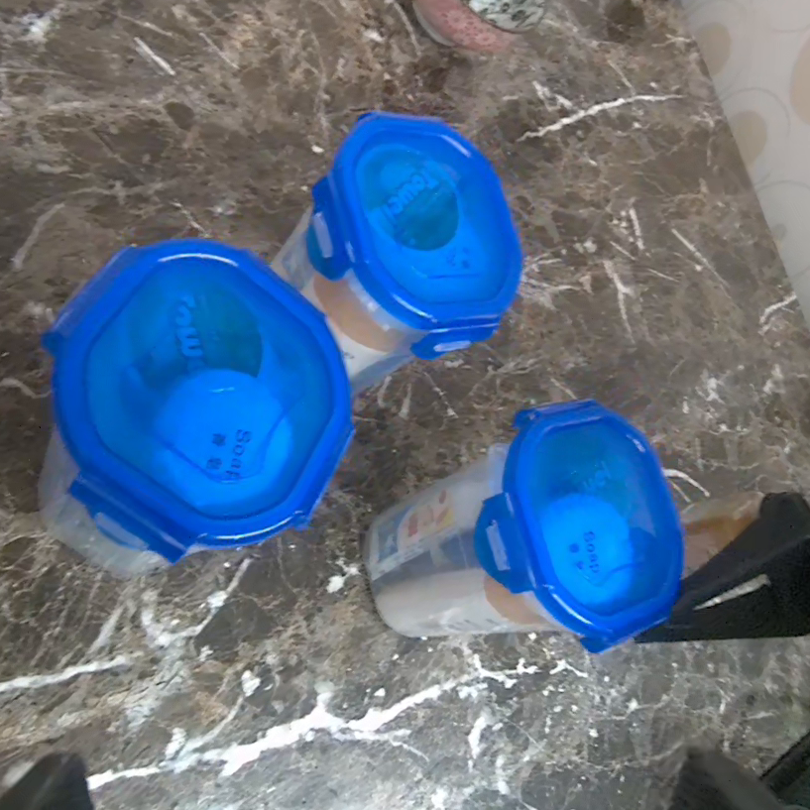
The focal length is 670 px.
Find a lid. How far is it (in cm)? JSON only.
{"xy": [201, 388], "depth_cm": 18.6}
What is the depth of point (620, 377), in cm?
51.7
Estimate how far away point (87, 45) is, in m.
0.361
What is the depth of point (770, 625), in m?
0.273
